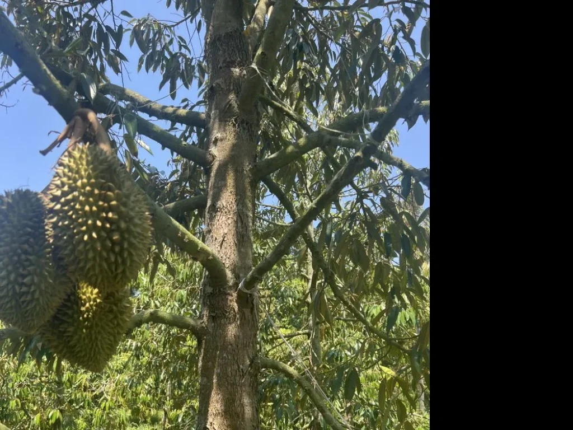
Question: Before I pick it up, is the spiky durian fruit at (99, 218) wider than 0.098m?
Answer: Yes

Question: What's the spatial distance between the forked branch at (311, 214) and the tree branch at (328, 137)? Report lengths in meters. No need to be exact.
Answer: 0.4

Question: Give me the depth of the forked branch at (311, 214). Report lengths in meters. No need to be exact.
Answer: 1.8

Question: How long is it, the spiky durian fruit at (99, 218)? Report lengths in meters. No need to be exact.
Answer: 0.3

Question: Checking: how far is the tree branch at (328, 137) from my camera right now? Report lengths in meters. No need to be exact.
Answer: 2.0

